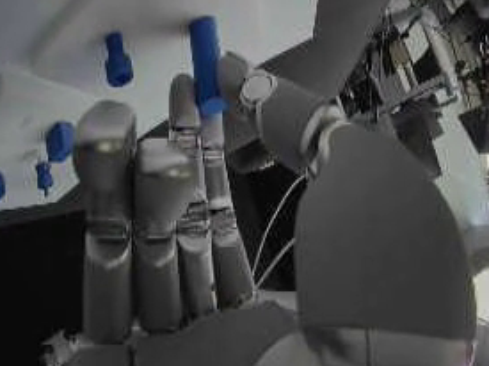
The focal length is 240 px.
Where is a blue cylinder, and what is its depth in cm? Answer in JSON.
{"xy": [118, 64], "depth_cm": 9.9}
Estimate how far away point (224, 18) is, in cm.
14.6
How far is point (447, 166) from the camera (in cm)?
273.8
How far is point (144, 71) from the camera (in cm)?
15.2
